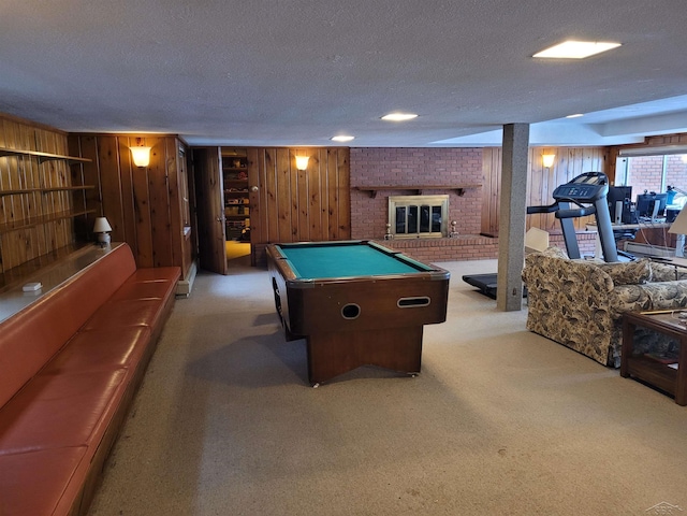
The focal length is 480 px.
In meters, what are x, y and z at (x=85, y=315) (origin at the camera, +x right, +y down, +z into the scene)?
(-1.97, 0.44, 3.64)

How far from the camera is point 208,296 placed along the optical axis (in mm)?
6254

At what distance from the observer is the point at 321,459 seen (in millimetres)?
2533

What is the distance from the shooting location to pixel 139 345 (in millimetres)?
3158

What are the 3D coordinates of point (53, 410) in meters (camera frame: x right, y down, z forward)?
(-1.35, 0.71, 2.22)

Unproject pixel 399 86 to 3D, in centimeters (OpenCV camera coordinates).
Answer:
(36, -110, 305)

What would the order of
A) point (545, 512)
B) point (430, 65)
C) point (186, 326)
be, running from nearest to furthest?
point (545, 512) < point (430, 65) < point (186, 326)

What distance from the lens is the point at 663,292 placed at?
360 centimetres

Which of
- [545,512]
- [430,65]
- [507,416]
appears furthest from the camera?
[507,416]

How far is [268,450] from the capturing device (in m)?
2.62

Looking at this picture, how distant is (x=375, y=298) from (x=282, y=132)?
329cm

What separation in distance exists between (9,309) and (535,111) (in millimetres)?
4246

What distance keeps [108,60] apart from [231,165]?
30.0 feet

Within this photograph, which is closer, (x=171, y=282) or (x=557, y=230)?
(x=171, y=282)

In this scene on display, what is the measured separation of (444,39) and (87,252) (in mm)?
4258

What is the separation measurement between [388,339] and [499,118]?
8.37 ft

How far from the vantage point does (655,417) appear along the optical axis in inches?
116

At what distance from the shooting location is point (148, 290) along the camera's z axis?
15.0ft

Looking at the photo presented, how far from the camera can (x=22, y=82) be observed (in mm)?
2811

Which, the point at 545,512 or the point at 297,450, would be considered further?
the point at 297,450

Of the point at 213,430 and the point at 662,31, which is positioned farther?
the point at 213,430

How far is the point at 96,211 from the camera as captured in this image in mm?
5762

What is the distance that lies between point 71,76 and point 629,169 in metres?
9.61
